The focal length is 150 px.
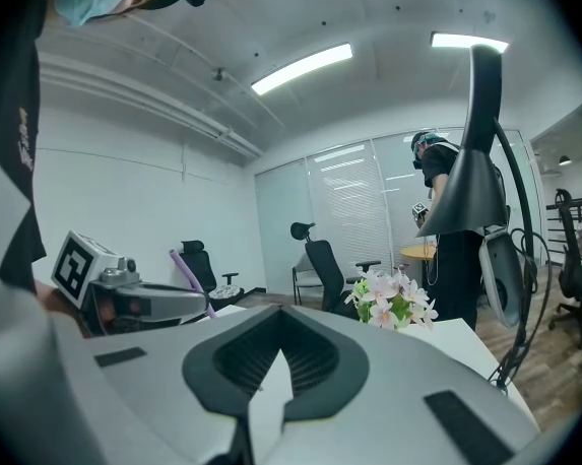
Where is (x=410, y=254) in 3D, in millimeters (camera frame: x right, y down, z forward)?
(1249, 226, 1369)

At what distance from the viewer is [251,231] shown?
9.403 feet

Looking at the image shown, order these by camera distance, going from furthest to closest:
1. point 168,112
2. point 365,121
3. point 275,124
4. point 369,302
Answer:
point 275,124, point 365,121, point 168,112, point 369,302

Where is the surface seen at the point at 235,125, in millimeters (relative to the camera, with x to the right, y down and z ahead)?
(-1122, -2192, 2643)

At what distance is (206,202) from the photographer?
2.149 m

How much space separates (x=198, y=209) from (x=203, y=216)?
5.08 inches

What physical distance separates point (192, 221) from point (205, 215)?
0.238 m

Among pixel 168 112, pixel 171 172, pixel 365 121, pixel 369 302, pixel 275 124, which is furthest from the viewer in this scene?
pixel 275 124

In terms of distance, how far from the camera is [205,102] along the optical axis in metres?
1.963

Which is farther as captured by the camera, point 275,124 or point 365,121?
point 275,124

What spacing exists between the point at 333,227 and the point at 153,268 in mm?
2462

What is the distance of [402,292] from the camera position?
27.2 cm

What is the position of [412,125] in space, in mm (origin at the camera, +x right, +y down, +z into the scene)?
(1852, -1610, 1687)

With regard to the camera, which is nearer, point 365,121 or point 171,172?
point 171,172

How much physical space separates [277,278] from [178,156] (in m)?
2.582

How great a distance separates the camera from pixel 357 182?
2.111 metres

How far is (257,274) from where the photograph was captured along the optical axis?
9.298 ft

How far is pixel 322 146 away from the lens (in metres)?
2.324

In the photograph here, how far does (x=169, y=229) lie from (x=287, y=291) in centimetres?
211.8

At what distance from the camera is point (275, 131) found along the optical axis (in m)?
2.697

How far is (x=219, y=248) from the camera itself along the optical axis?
2.247 metres

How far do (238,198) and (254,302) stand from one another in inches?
73.73
